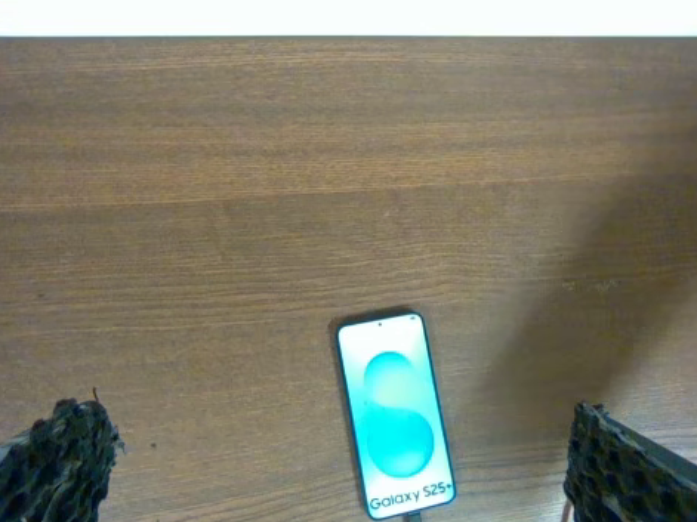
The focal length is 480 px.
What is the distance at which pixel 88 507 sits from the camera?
8.6 centimetres

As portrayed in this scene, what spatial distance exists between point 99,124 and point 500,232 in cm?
36.0

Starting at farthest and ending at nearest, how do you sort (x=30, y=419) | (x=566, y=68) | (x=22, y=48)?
(x=566, y=68) → (x=22, y=48) → (x=30, y=419)

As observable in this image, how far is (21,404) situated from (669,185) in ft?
2.00

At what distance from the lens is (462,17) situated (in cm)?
44.1

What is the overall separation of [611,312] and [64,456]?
18.54 inches

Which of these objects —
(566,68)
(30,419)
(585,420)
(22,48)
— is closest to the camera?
(585,420)

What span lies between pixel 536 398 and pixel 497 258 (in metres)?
0.13

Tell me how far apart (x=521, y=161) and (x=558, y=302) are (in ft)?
0.45

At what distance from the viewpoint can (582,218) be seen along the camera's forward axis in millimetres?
456

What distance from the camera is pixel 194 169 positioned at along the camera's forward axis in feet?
1.33

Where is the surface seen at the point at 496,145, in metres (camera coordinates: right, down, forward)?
(0.140, -0.109, 0.453)

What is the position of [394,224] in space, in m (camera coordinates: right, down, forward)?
(0.041, -0.033, 0.427)

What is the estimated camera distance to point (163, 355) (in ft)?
1.25

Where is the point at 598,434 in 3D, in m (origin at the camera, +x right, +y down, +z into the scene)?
(0.046, 0.032, 0.087)

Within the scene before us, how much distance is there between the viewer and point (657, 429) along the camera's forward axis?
0.44 metres

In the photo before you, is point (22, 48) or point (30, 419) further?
point (22, 48)

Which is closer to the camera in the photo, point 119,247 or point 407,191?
point 119,247

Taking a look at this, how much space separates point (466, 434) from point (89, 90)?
0.43 metres

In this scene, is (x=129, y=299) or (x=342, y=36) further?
(x=342, y=36)

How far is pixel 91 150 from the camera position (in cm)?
39.6

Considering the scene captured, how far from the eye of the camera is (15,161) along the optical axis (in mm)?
385

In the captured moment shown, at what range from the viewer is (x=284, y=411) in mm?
389
